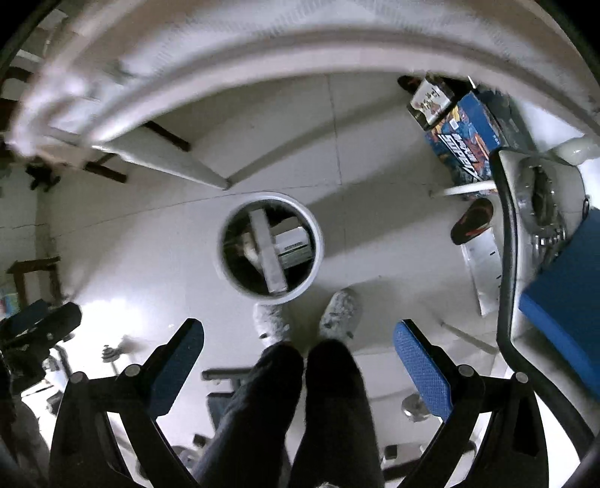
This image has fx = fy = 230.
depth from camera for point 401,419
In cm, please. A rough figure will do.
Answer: 74cm.
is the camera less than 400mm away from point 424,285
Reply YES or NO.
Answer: NO.
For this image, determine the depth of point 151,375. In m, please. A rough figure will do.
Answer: 0.07m.
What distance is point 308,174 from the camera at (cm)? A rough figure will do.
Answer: 72cm.
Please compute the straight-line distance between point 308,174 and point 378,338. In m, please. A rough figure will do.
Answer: 0.60m.
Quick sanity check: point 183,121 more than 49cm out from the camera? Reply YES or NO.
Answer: YES.
